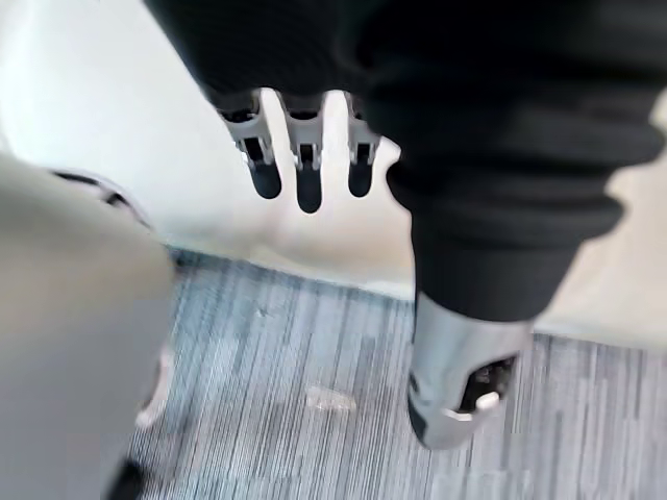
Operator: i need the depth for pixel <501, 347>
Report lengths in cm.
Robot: 6.9 centimeters.
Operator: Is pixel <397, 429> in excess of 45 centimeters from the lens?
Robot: Yes.
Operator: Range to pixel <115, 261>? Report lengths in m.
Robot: 0.199 meters.
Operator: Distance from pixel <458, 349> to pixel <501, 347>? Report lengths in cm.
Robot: 0.9 centimeters.
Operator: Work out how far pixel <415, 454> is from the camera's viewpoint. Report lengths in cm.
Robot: 70.6 centimeters.
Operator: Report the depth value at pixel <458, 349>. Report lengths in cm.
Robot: 7.1 centimeters.
